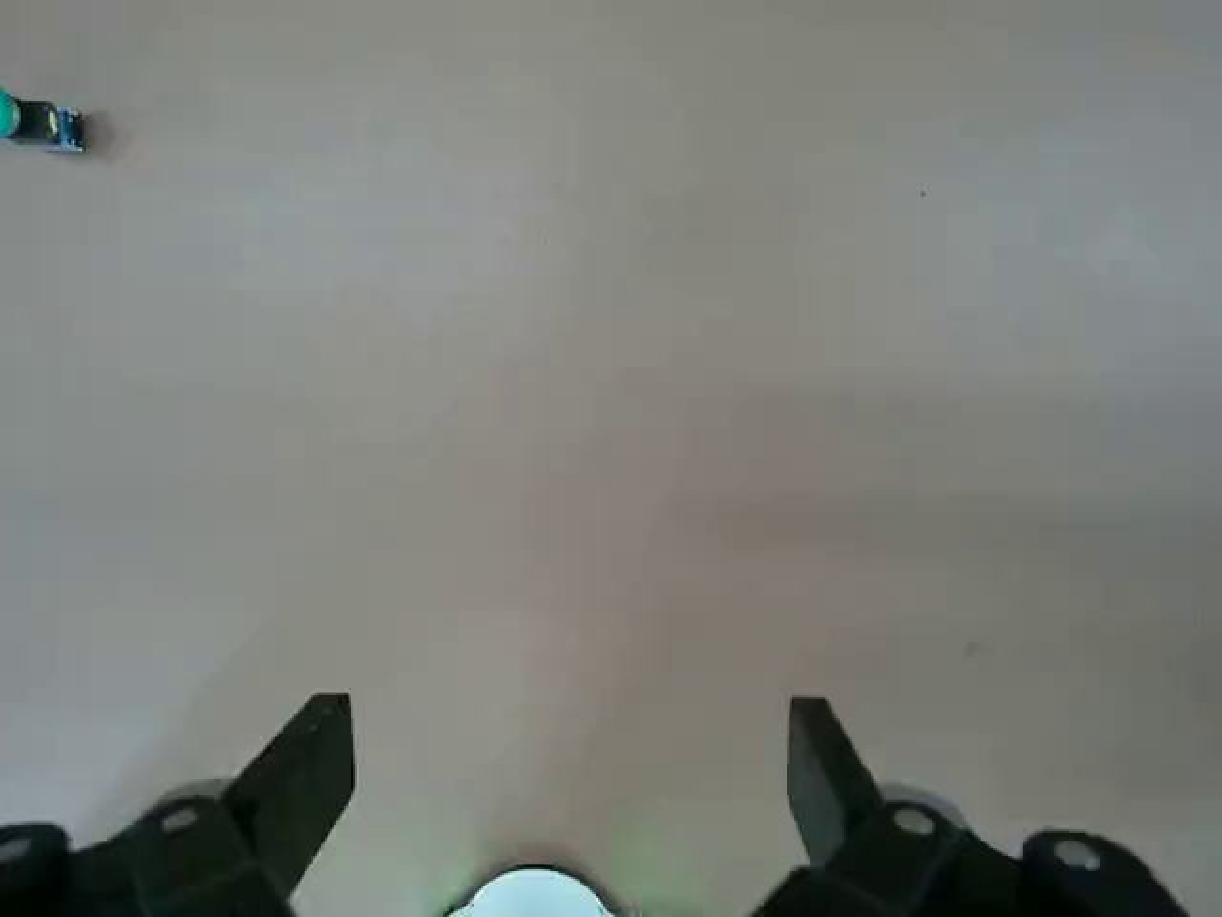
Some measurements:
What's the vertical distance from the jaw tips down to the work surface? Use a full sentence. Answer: The tool tip's height over the work surface is 47.7 centimetres.
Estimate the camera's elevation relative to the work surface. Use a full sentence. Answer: The camera is 61.8 centimetres above the work surface.
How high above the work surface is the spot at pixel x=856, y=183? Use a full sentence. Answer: The spot at pixel x=856, y=183 is 0.0 centimetres above the work surface.
